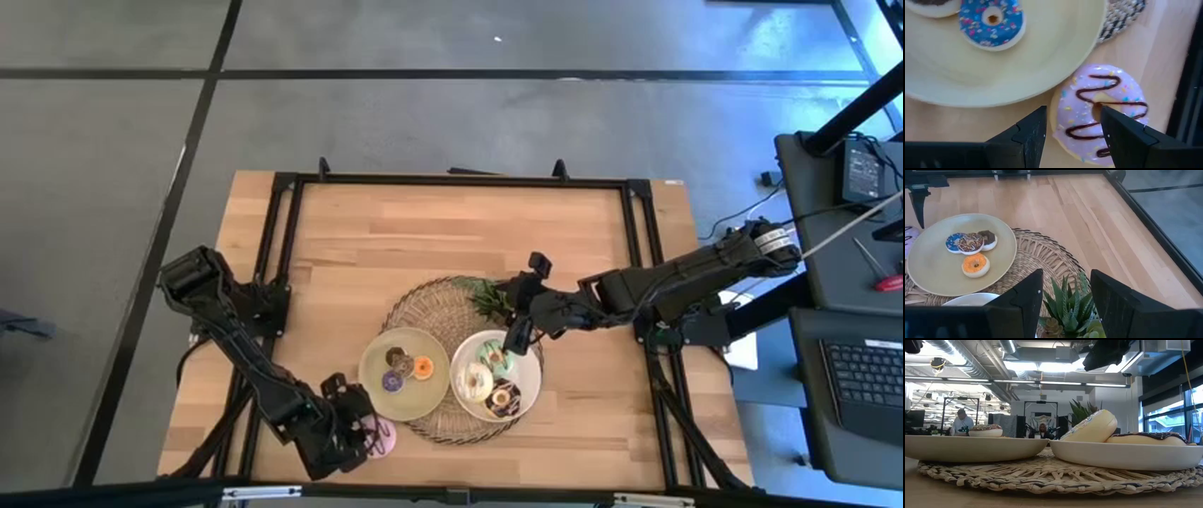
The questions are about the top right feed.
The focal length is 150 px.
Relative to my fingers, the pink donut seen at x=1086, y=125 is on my right.
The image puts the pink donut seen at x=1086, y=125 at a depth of 0.117 meters.
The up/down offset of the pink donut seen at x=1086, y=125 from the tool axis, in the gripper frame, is 0.013 meters down.
